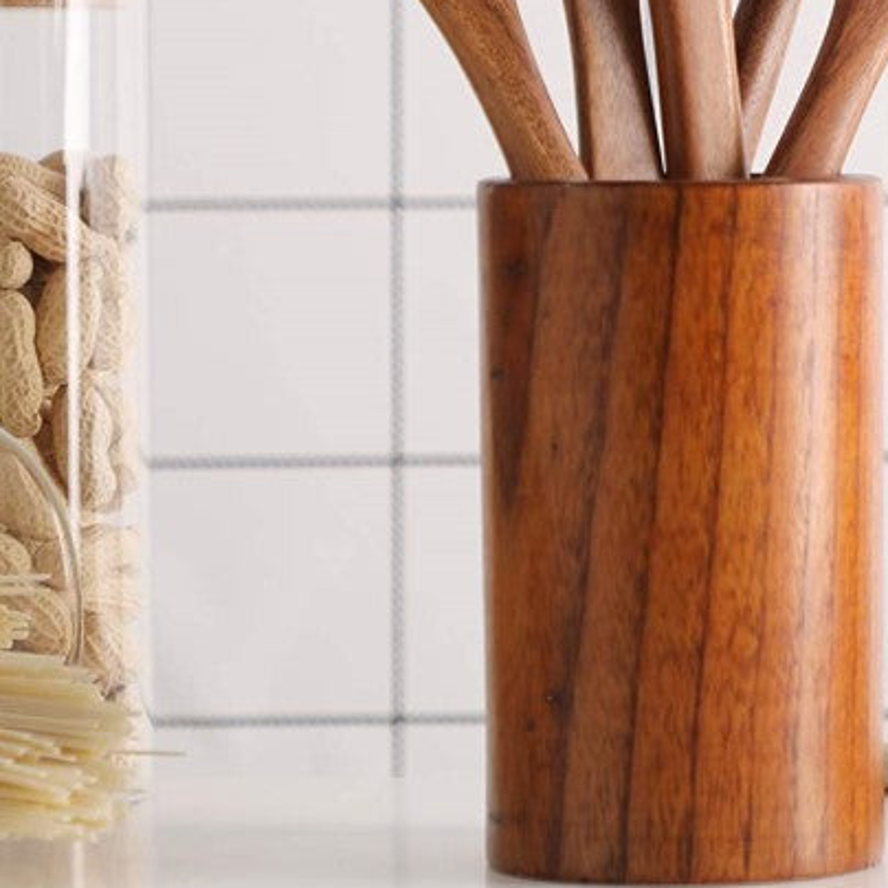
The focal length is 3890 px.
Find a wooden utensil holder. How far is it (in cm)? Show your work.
Location: (684, 530)
Edges: (678, 187), (684, 880)
Span in the image = √((684 - 678)² + (880 - 187)²) = 693 px
True span ≈ 16.7 cm
Depth = focal length × true span / span in the image = 3890 × 16.7 / 693 = 93.7 cm
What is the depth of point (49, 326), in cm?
102.8
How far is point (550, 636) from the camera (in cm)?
93.9
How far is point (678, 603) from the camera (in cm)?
92.9
